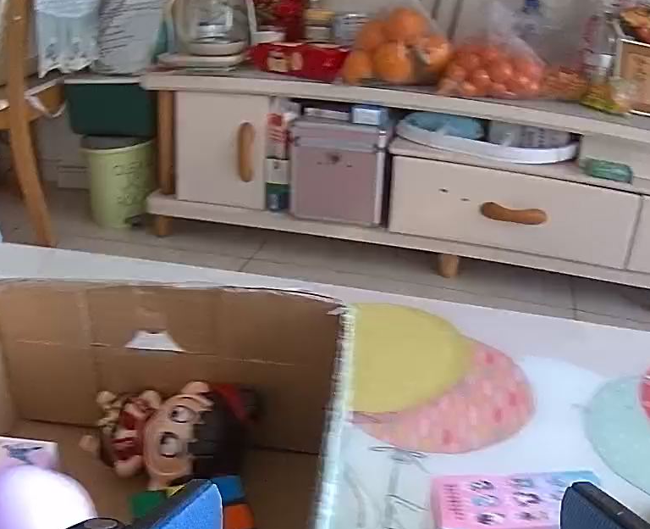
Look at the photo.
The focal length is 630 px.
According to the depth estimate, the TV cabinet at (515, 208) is 1.27 meters from the camera.
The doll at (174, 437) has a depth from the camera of 0.28 meters.
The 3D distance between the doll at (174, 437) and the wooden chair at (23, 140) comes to 1.35 meters.
